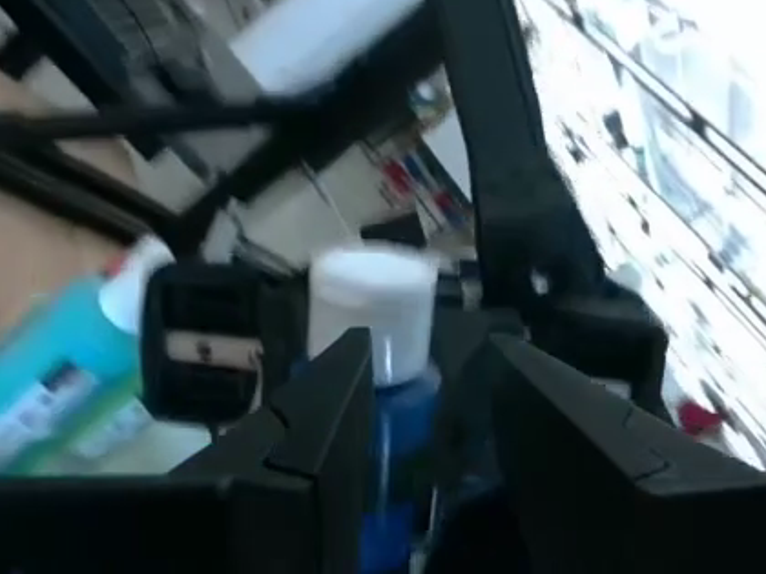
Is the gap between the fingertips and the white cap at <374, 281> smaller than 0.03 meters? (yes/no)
No.
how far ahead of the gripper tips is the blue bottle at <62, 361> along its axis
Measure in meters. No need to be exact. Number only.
0.14
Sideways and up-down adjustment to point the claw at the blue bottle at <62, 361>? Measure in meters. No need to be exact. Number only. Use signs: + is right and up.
[-0.15, -0.08]
